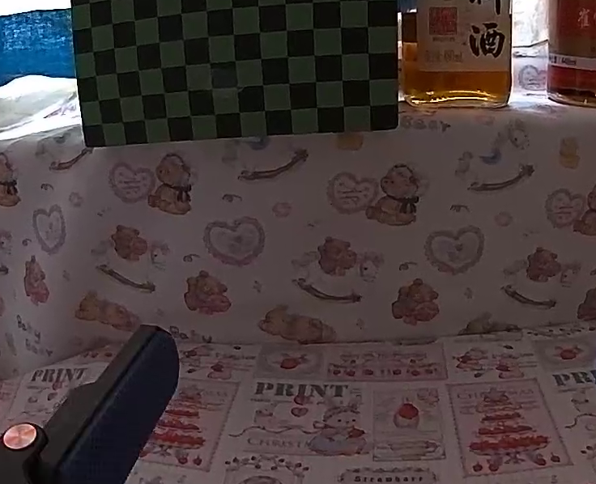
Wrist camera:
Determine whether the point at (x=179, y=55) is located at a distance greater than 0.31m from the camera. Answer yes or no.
no
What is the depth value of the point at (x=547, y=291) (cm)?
29.9
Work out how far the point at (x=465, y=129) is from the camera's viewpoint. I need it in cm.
26.1
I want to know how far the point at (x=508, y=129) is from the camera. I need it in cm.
25.9
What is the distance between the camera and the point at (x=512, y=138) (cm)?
26.0
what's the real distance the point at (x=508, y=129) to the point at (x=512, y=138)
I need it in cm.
0.6
